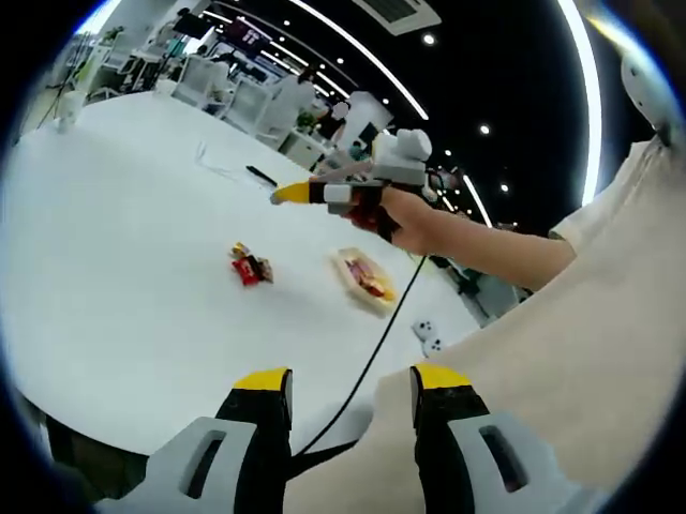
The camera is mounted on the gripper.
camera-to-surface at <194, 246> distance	11.0in
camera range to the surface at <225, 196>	16.9in
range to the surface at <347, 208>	11.3in
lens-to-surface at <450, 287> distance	66.9in
